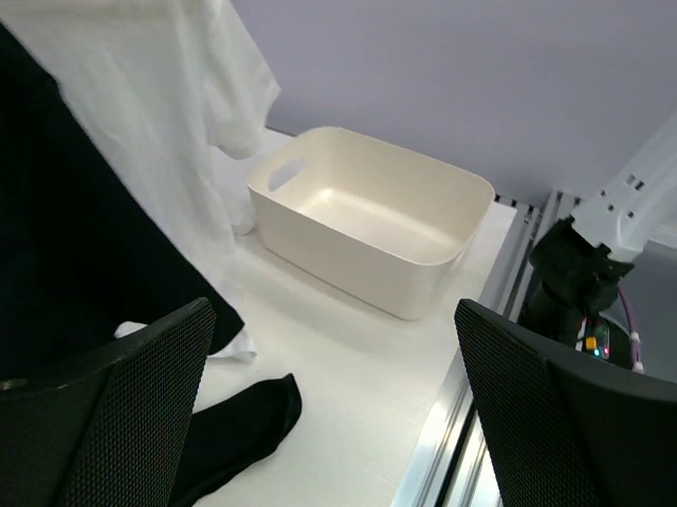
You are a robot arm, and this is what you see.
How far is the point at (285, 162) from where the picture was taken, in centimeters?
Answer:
approximately 60.4cm
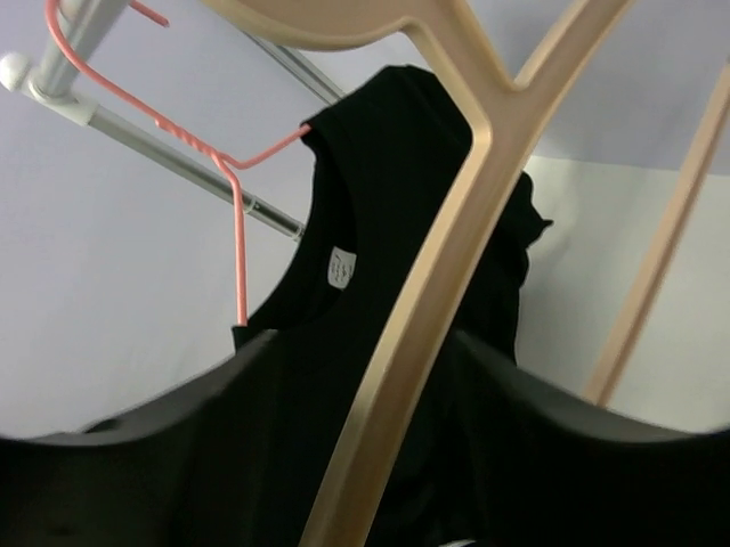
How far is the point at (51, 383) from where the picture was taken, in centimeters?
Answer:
approximately 69.8cm
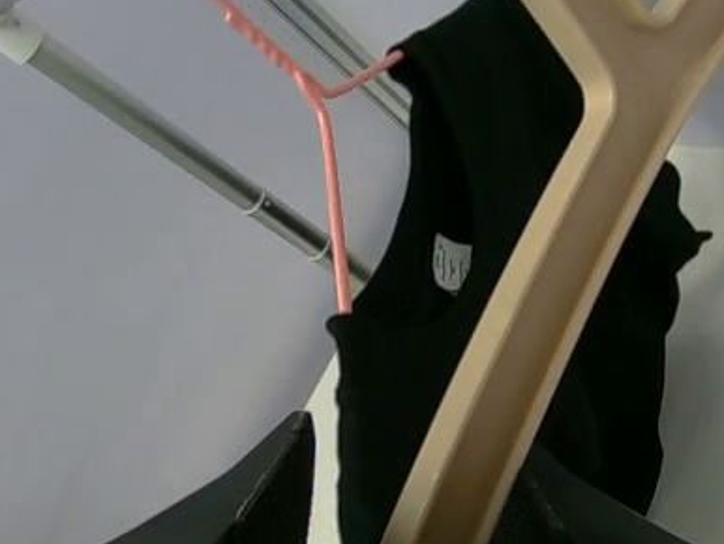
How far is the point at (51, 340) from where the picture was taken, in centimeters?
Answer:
approximately 75.1cm
